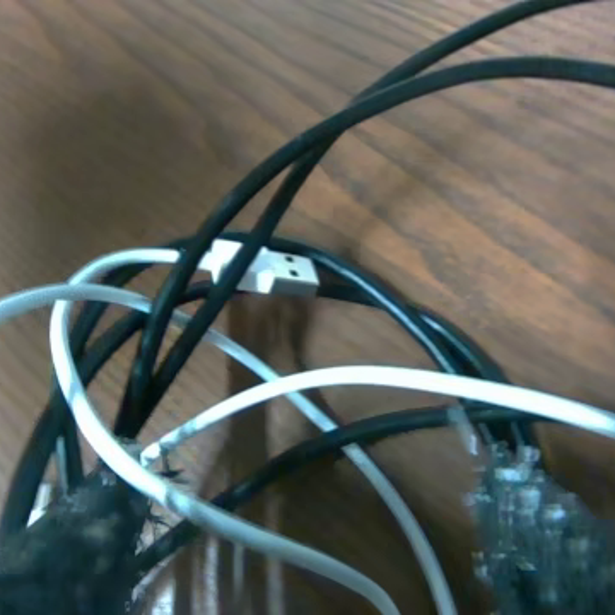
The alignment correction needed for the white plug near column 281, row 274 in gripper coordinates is 5 millimetres to the left and 23 millimetres up.
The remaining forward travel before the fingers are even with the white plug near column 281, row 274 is 52 millimetres.
